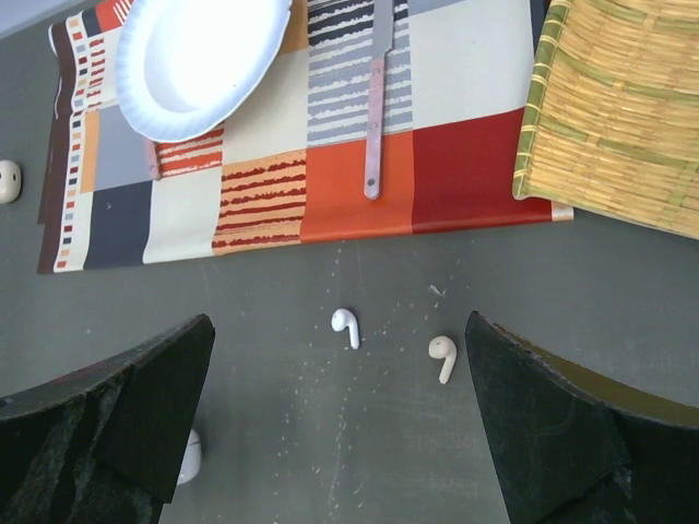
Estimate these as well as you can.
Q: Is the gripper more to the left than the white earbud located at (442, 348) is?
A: Yes.
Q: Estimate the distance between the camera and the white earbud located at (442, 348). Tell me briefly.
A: It's 289 mm away.
